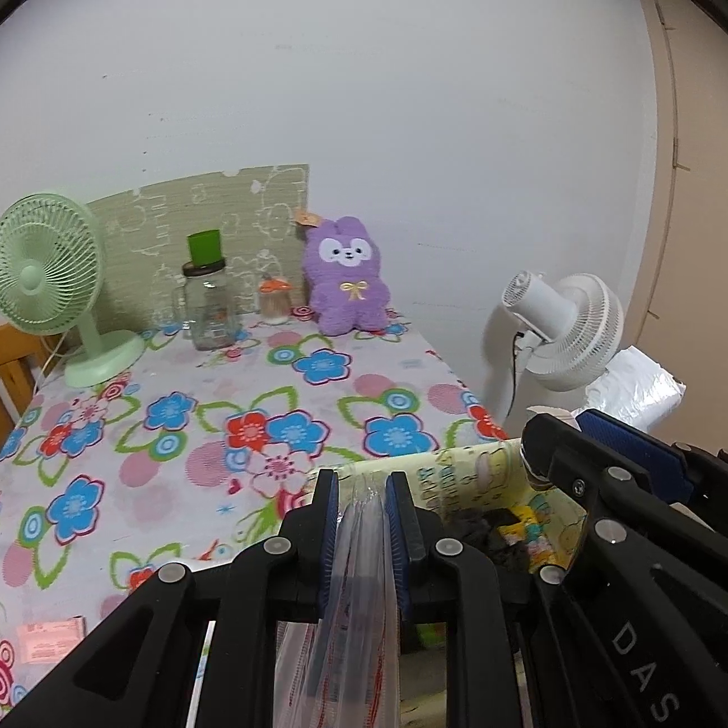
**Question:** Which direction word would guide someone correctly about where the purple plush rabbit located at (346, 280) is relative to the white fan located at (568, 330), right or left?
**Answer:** left

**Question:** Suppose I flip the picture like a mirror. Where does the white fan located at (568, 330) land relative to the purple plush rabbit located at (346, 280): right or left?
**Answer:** left

